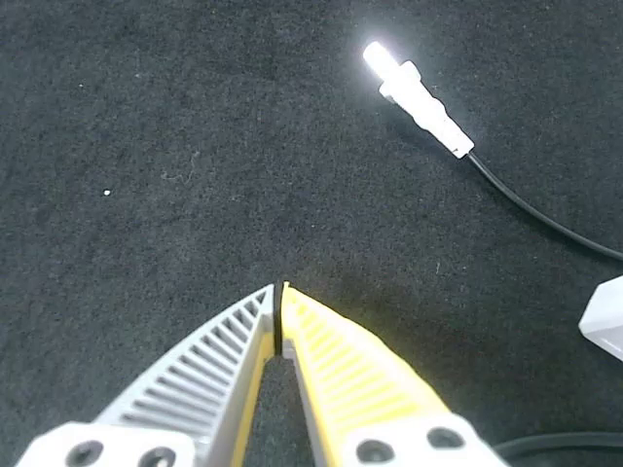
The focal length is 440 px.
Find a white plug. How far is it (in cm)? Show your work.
Pixel: (403, 88)
Edge pixels: (370, 43), (455, 156)
Span in pixels = √((455 − 370)² + (156 − 43)²) = 141 px
Real span ≈ 5.1 cm
Depth = focal length × real span / span in pixels = 440 × 5.1 / 141 = 15.9 cm
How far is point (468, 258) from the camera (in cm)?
15.6
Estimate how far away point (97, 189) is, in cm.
17.0
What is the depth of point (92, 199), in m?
0.168
